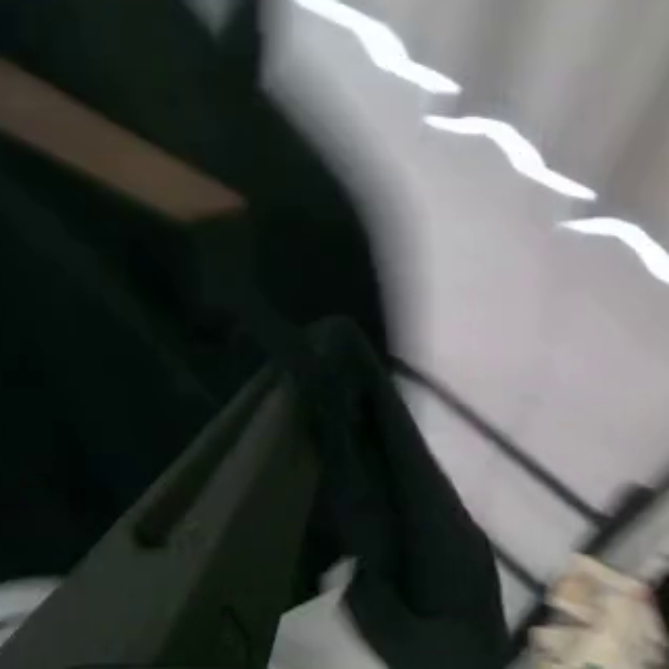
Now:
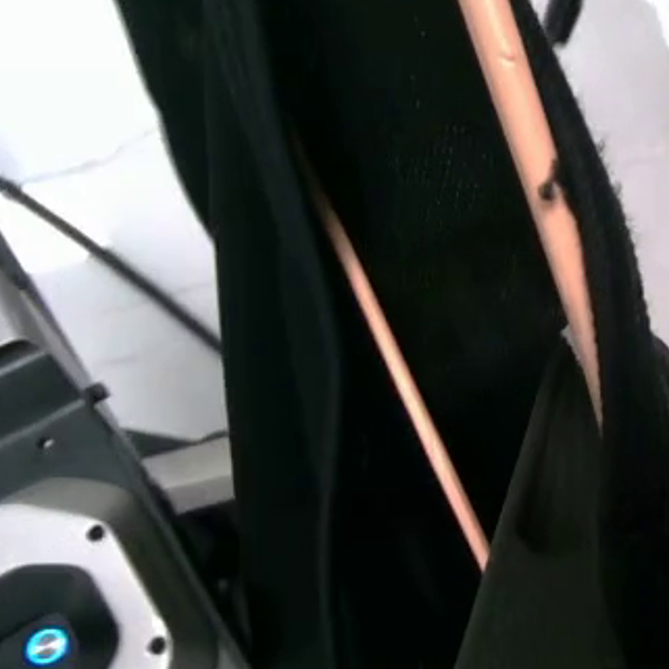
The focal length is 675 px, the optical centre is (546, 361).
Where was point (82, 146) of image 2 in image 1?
out of view
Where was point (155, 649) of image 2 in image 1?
out of view
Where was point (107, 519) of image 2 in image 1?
out of view
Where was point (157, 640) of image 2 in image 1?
out of view
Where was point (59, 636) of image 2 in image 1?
out of view
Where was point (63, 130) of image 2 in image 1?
out of view
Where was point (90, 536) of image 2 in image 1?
out of view
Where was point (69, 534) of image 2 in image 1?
out of view
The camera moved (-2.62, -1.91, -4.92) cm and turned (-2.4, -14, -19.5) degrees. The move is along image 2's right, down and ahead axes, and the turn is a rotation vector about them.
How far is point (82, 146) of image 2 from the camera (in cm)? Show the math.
In image 1: out of view, so can't triangulate
Estimated depth: about 116.2 cm
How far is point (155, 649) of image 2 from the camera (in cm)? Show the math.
In image 1: out of view, so can't triangulate
Estimated depth: about 30.1 cm
